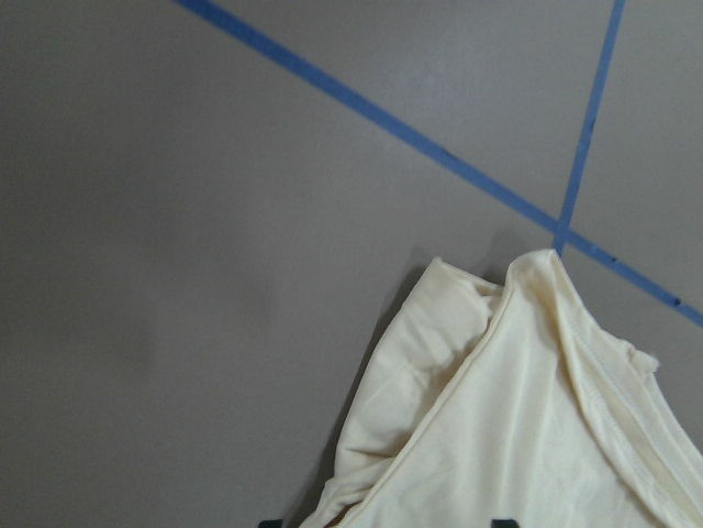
If I'm looking through this camera, how far away is the spot at (389,470)? No need to be exact. Tell me briefly.

The range from the camera to the spot at (389,470) is 25 cm.

The spot at (584,173) closer than 10 cm to the lens? True or false?

False

Report the depth value at the spot at (223,168). No need to be exact. Tell me briefly.

From the viewpoint of this photo, the spot at (223,168) is 23 cm away.

